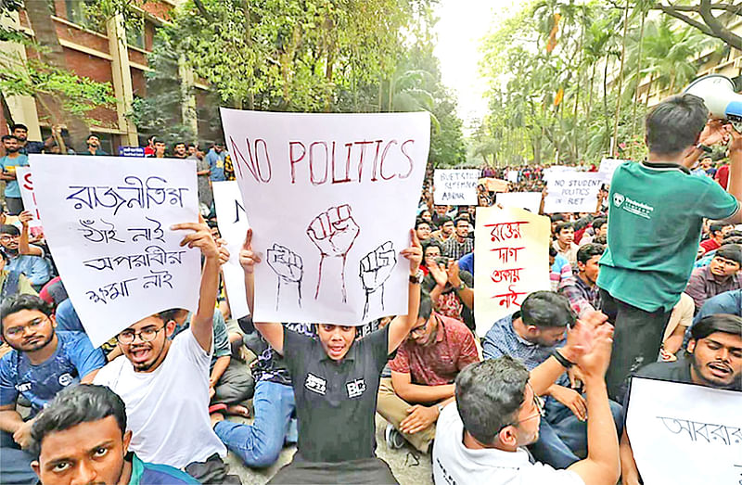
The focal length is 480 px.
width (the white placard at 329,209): 0.54 m
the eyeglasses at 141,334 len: 0.15 m
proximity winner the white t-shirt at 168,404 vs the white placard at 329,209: the white placard
